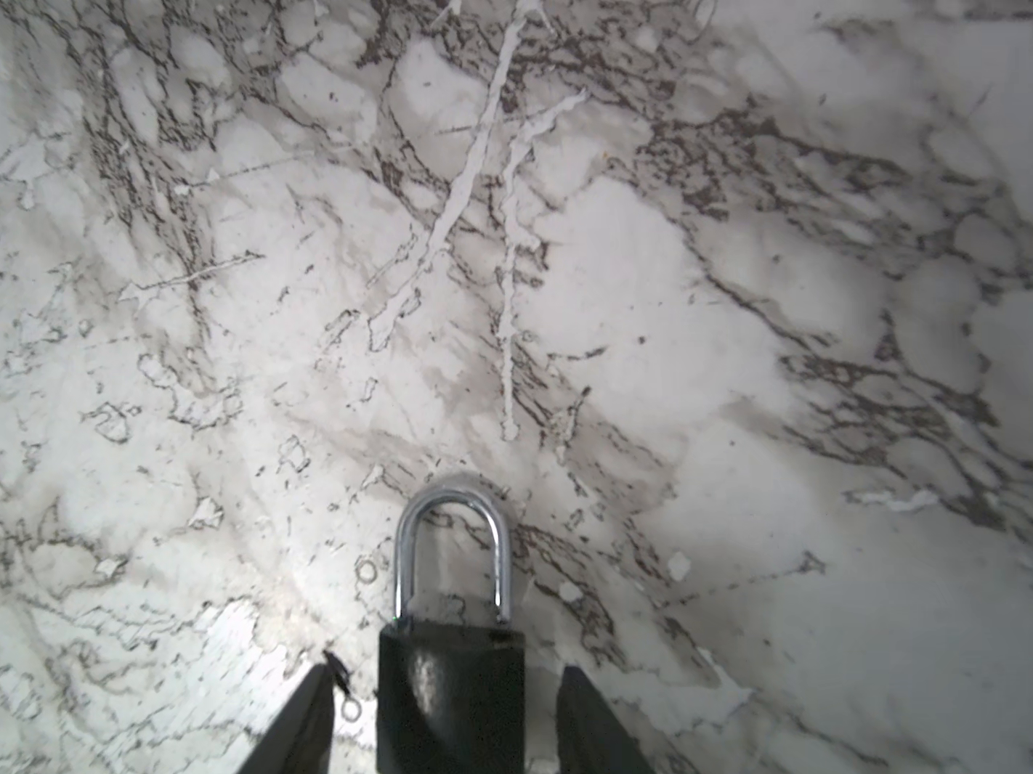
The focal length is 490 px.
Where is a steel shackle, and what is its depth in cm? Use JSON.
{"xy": [468, 494], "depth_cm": 11.3}
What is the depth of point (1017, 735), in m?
0.091
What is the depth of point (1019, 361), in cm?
9.5
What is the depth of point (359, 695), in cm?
11.7
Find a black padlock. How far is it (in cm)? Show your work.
Location: (449, 718)
Opposite edges: (379, 637), (523, 639)
Apparent size = sqrt((523 - 379)^2 + (639 - 637)^2) = 144 px
Actual size ≈ 3.0 cm
Distance = focal length * actual size / apparent size = 490 * 3.0 / 144 = 10.2 cm
